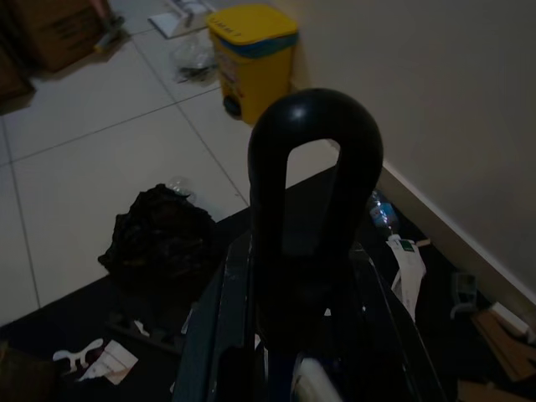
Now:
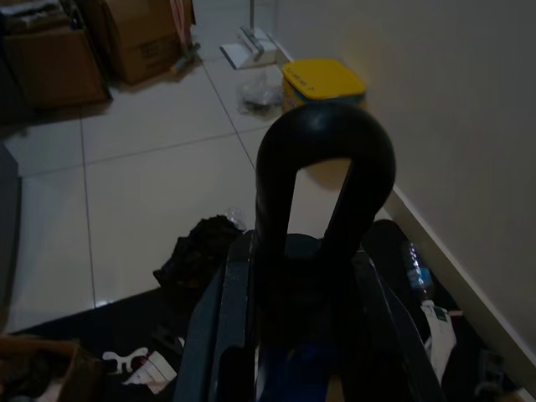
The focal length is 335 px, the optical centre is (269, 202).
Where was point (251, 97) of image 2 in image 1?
[185, 63]
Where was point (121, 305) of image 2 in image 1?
[68, 300]
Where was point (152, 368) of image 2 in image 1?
[109, 358]
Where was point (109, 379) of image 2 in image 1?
[63, 380]
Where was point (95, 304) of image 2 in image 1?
[40, 305]
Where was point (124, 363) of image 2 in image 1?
[77, 359]
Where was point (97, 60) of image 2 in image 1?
[3, 46]
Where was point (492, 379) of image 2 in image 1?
[467, 300]
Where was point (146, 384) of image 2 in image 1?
[104, 376]
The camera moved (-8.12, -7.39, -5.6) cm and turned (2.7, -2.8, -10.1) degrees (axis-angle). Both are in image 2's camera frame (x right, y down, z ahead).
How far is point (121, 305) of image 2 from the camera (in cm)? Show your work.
Same point in image 1: (68, 300)
Lens distortion: small
With the camera's turn undone = (68, 300) rotated by (-2.7, 2.8, 10.1) degrees = (72, 279)
Shift in x = 72 - 121 = -49 px
Pixels from centre = 72 - 269 = -197 px
Depth = (focal length × move right - pixels from centre × move ahead) / shift = (335 × (-8.12) - (-197) × (-5.6)) / (-49) = (-2720.2 - 1103.2) / (-49) = -3823.4 / (-49) = 78.0 cm
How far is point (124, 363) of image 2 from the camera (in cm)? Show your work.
Same point in image 1: (77, 359)
Lens distortion: small
With the camera's turn undone = (77, 359) rotated by (-2.7, 2.8, 10.1) degrees = (69, 339)
Shift in x = 69 - 124 = -55 px
Pixels from centre = 69 - 269 = -200 px
Depth = (focal length × move right - pixels from centre × move ahead) / shift = (335 × (-8.12) - (-200) × (-5.6)) / (-55) = (-2720.2 - 1120) / (-55) = -3840.2 / (-55) = 69.8 cm
